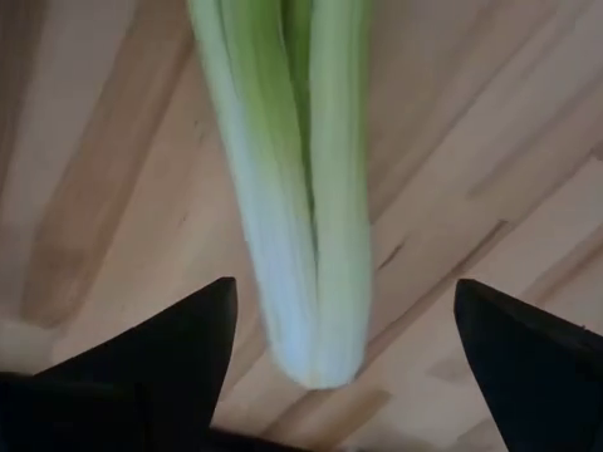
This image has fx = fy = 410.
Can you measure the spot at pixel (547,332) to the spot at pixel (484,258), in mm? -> 166 millimeters.
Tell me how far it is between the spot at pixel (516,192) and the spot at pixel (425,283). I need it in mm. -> 71 millimeters.
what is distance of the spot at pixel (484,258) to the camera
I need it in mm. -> 228 millimeters.
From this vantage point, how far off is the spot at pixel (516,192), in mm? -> 203 millimeters.
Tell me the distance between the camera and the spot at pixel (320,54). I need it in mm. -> 132 millimeters.
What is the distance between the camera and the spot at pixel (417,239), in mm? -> 217 millimeters.
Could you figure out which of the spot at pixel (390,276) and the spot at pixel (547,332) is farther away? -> The spot at pixel (390,276).
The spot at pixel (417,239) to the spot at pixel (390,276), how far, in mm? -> 29 millimeters.
